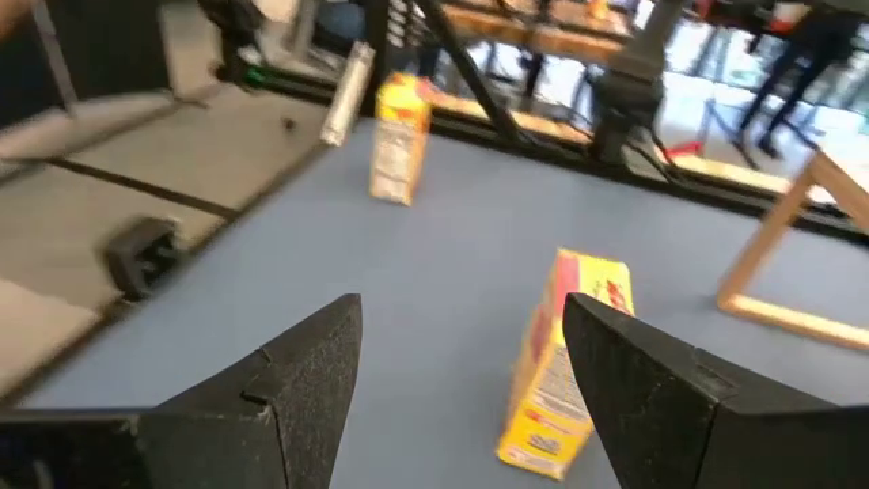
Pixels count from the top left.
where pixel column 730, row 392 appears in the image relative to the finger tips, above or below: Below.
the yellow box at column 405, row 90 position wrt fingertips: Left by 3.9 centimetres, up by 4.1 centimetres and forward by 38.1 centimetres.
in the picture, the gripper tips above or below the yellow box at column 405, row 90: Below.
